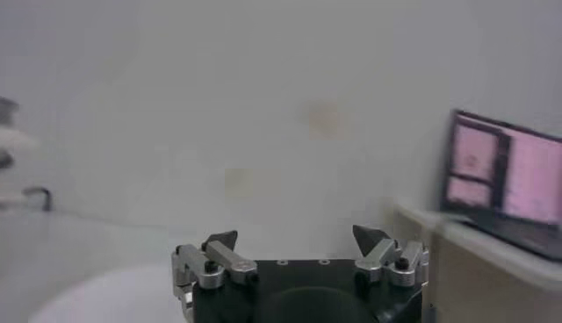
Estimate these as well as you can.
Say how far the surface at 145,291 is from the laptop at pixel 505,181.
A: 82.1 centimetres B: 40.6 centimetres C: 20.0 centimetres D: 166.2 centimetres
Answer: A
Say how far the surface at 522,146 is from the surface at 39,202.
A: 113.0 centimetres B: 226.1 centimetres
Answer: A
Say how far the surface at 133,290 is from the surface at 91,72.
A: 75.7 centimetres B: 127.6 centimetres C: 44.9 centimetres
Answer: C
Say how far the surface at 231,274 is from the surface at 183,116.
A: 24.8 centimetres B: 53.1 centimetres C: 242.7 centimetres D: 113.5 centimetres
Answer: B
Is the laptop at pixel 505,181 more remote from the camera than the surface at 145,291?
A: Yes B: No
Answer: A
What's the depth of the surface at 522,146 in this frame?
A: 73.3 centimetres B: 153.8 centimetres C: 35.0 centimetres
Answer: A
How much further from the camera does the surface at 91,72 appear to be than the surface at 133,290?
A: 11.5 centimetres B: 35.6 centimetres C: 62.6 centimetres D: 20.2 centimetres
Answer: D
